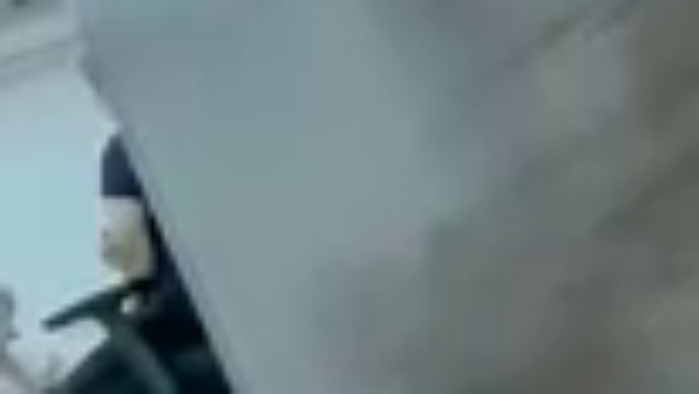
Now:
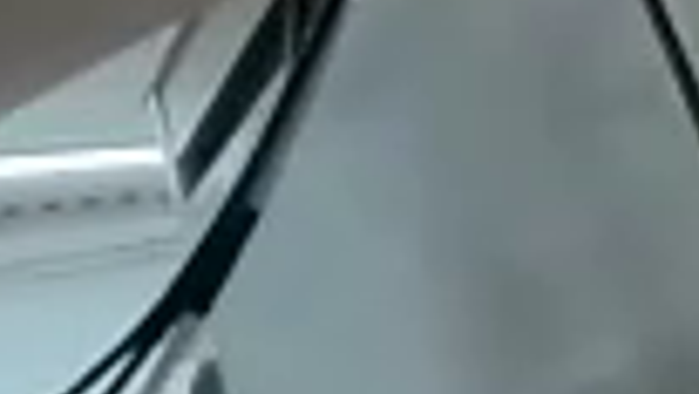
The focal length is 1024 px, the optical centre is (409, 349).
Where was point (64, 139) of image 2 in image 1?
out of view
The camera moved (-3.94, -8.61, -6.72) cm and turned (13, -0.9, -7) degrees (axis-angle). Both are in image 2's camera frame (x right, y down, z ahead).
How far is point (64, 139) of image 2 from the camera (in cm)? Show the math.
In image 1: out of view, so can't triangulate
Depth by eye ≈ 467.8 cm
